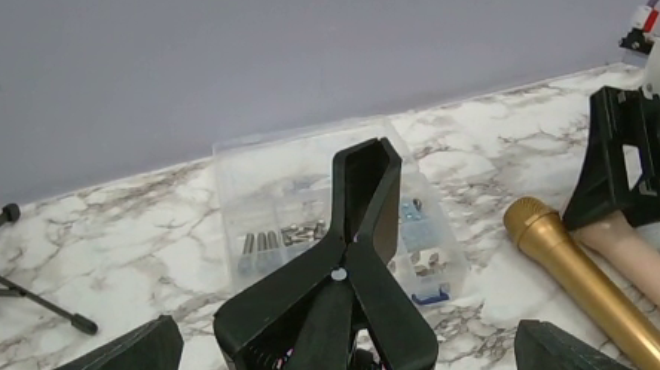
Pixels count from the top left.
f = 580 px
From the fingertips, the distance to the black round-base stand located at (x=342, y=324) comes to 1.8 centimetres.
